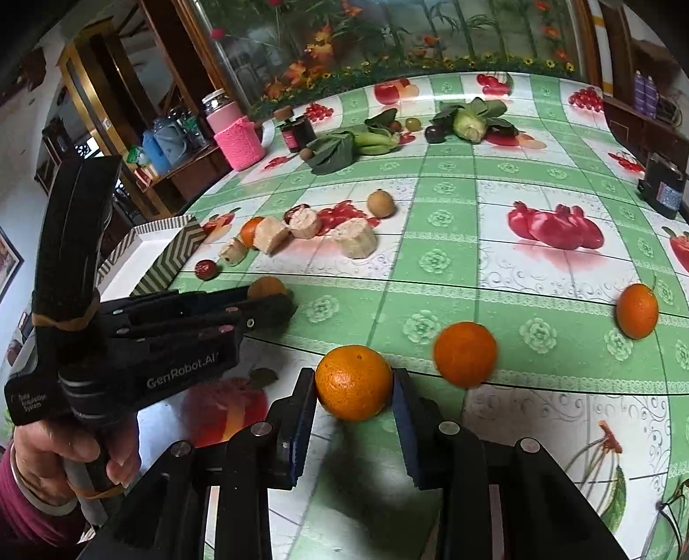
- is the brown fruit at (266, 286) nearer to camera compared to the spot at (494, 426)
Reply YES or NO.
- NO
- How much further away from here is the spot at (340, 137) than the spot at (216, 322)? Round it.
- Just about 23 cm.
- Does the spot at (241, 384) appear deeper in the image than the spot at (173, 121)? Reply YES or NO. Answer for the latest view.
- NO
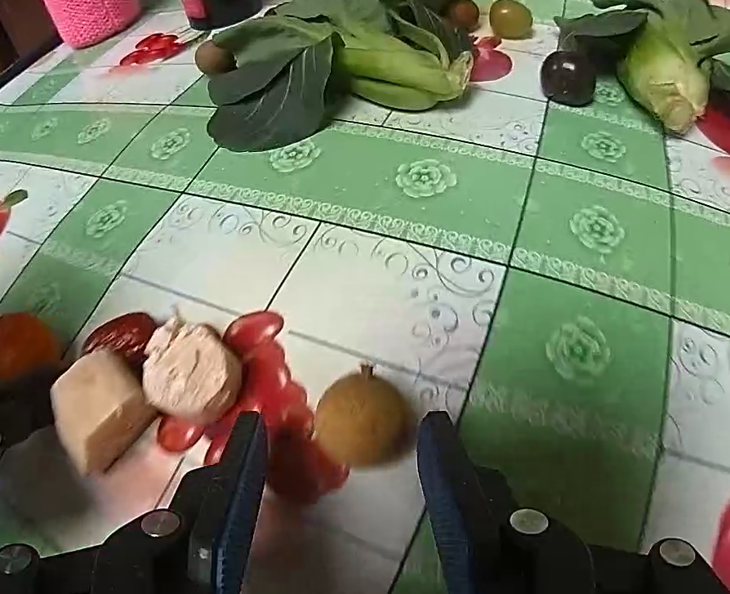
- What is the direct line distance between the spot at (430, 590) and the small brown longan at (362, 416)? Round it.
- Straight line: 5 cm.
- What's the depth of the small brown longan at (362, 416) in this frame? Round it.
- About 12 cm from the camera.
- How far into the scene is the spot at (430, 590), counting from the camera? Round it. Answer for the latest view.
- 11 cm, roughly.
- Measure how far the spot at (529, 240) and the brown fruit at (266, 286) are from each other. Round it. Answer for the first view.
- My estimate is 19 cm.
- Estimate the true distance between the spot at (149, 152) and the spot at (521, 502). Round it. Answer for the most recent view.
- Around 22 cm.
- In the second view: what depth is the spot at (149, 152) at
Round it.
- That's 23 cm.
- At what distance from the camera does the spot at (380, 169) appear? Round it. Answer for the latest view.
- Approximately 20 cm.
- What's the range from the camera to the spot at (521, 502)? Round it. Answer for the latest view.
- 12 cm or so.
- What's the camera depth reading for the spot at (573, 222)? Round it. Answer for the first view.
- 16 cm from the camera.
